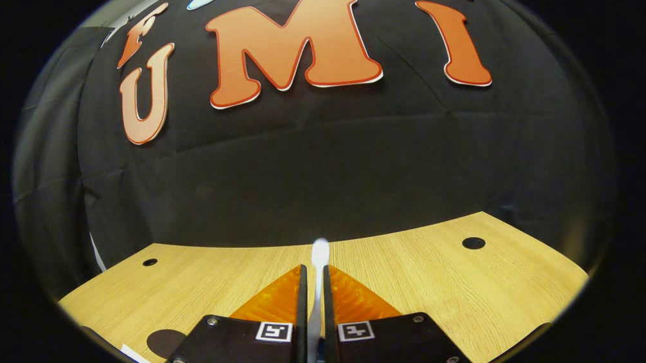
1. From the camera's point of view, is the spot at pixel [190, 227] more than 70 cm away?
no
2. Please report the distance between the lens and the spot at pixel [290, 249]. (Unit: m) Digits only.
0.450
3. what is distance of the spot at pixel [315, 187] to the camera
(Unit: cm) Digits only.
41.5
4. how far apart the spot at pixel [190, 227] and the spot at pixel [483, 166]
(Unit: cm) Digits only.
78.7
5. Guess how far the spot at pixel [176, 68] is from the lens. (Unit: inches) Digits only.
12.4
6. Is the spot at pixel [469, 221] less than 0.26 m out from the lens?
no
